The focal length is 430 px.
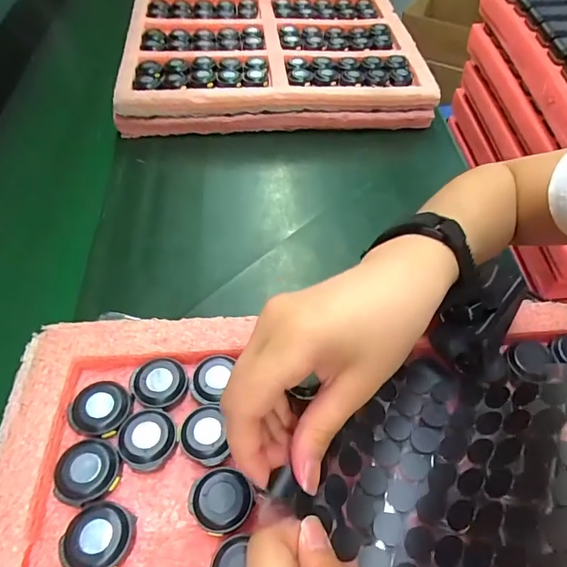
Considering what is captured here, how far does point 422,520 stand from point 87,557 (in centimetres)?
15.0

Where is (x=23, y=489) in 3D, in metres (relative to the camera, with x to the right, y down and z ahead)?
(-0.121, 0.096, 0.203)

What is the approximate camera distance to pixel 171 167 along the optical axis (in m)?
0.488

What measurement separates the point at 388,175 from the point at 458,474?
35.6 cm

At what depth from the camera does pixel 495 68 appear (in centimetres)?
77.2

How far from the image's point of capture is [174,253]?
1.349 feet

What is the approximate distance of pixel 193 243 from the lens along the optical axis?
424 mm

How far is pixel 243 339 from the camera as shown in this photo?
0.257 m

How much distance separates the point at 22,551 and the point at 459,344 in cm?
22.8

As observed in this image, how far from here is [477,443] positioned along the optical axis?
0.199 meters

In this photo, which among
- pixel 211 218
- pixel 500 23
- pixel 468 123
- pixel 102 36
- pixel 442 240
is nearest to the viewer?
pixel 442 240

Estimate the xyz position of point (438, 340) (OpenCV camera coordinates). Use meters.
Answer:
(0.087, 0.032, 0.232)

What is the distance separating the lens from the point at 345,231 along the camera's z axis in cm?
43.3

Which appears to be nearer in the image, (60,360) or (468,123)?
(60,360)

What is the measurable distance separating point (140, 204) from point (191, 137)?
131mm

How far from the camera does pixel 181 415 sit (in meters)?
0.242

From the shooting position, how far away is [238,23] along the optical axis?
60.8 cm

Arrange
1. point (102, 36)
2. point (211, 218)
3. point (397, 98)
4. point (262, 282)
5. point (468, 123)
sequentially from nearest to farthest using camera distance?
point (262, 282) < point (211, 218) < point (397, 98) < point (468, 123) < point (102, 36)

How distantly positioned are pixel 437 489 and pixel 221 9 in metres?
0.682

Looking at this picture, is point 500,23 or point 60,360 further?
point 500,23

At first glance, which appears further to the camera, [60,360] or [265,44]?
[265,44]

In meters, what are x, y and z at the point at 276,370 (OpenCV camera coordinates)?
(-0.002, 0.034, 0.164)

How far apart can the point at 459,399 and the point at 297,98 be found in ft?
1.284
